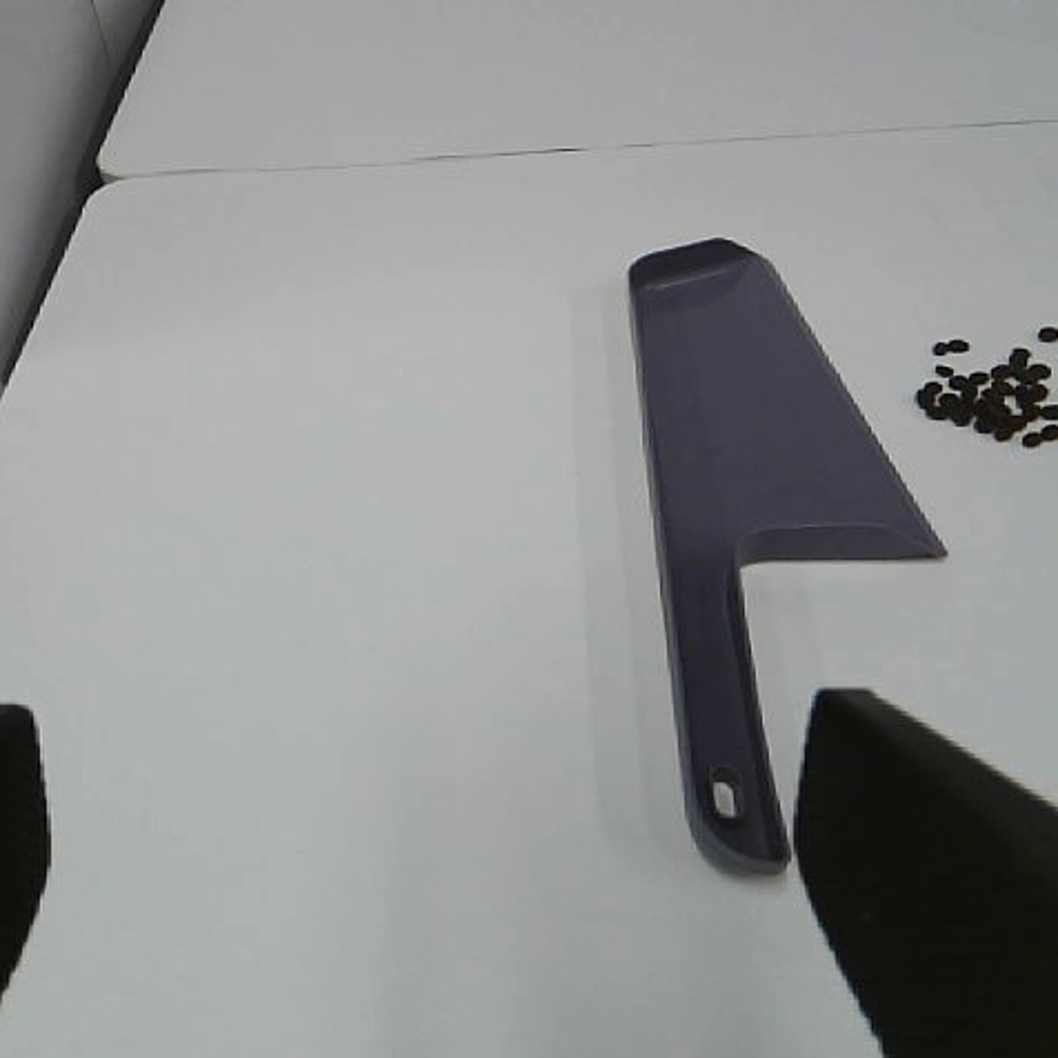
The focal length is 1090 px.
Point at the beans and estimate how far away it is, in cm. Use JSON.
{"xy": [1003, 398], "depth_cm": 49.9}
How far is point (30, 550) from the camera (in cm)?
47.7
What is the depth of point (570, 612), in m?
0.436
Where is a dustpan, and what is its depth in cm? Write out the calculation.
Position in the image: (754, 425)
Edges: (658, 566), (933, 533)
Size in the image = sqrt((933 - 658)^2 + (566 - 533)^2) = 277 px
Actual size ≈ 11.5 cm
Depth = focal length * actual size / size in the image = 1090 * 11.5 / 277 = 45.3 cm
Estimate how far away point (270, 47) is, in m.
0.773
